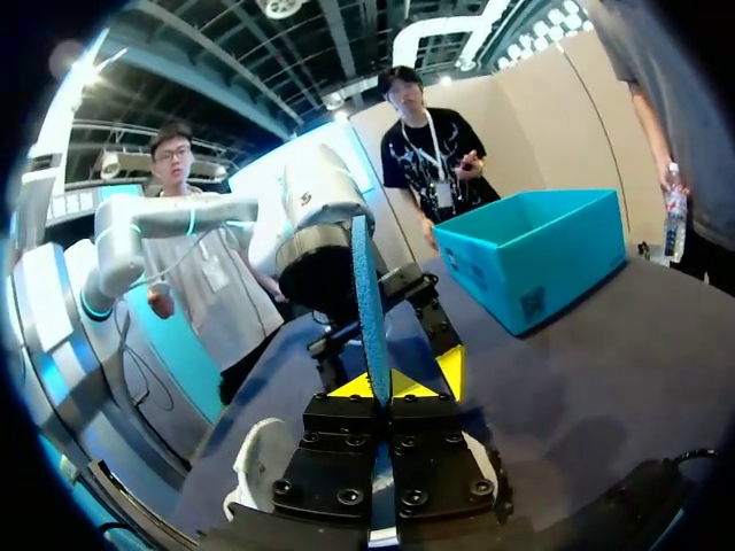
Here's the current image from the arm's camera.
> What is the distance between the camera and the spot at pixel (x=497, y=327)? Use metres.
0.36
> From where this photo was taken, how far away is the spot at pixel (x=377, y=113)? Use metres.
1.65
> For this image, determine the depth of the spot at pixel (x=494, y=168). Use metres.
1.73
